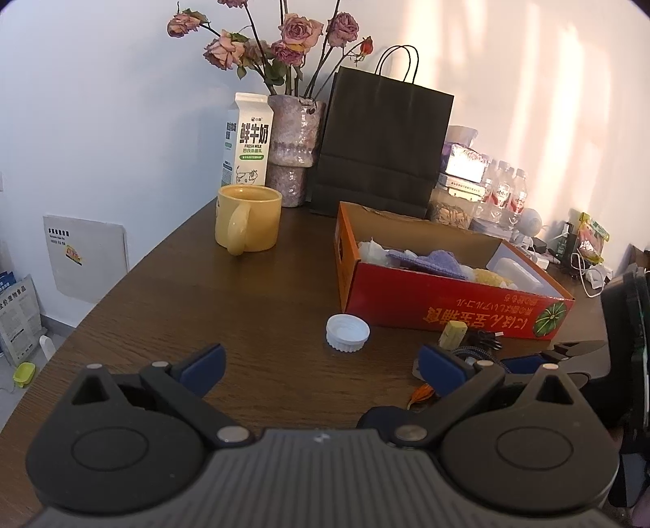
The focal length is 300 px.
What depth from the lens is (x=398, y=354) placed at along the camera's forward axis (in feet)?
0.93

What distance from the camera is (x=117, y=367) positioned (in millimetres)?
199

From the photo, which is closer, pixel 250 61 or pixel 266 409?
pixel 266 409

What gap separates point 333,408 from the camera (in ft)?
0.71

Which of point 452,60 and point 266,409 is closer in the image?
point 266,409

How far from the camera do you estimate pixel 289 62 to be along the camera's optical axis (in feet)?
1.52

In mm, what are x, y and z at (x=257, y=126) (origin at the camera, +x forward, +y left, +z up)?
(524, 125, 277)

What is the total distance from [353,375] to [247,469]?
0.22 meters

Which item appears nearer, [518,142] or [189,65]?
[189,65]

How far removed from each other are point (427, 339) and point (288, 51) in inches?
19.94

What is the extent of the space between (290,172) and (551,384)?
2.034ft

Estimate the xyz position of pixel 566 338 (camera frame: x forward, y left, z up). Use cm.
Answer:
(36.3, -39.1, -10.9)

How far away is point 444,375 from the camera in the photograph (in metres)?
0.11

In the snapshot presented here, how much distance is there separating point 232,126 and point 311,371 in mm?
486

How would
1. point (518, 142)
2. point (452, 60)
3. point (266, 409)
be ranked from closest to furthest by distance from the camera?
point (266, 409)
point (452, 60)
point (518, 142)

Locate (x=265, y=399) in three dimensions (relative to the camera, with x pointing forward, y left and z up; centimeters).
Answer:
(21.2, 4.3, -9.7)

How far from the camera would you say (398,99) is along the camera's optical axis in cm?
54.8

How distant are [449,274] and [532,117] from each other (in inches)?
27.88

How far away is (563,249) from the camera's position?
2.471 ft

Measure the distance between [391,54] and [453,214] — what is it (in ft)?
1.38

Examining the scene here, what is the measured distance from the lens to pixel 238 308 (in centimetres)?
30.7

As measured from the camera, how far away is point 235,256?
38.9 centimetres

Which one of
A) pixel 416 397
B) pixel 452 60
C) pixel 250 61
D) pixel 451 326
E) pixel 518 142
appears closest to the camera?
pixel 416 397
